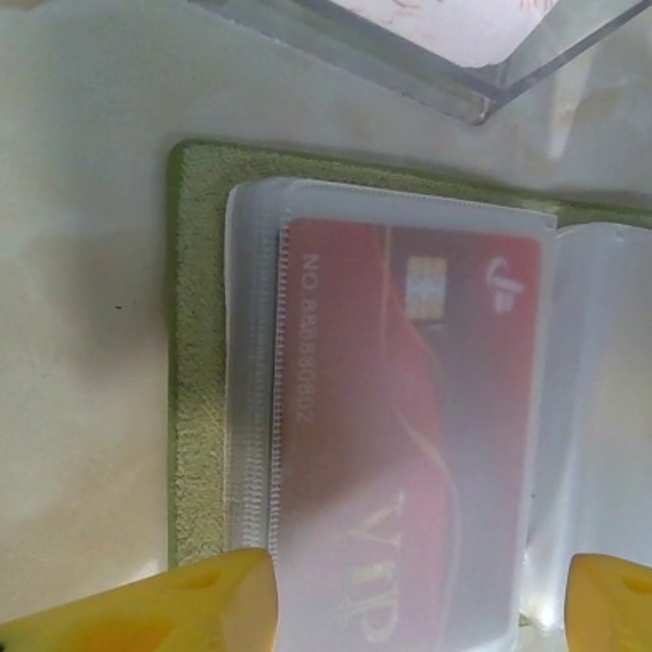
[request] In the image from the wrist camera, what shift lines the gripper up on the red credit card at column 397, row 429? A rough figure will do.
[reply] Left by 4 mm, then up by 11 mm.
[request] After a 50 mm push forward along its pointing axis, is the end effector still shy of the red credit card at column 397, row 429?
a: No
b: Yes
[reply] a
